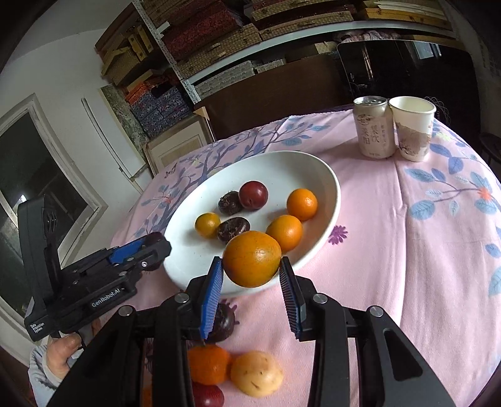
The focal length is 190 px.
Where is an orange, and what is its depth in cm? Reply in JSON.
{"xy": [253, 255], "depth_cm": 11.2}
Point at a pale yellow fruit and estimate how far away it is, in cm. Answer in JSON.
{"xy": [256, 372], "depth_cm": 10.6}
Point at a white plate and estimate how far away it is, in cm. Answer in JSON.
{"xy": [284, 171], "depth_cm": 30.3}
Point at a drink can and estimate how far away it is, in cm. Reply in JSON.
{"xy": [373, 115], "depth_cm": 20.2}
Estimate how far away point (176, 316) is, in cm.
6.4
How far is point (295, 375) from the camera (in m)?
0.115
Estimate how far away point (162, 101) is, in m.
1.160
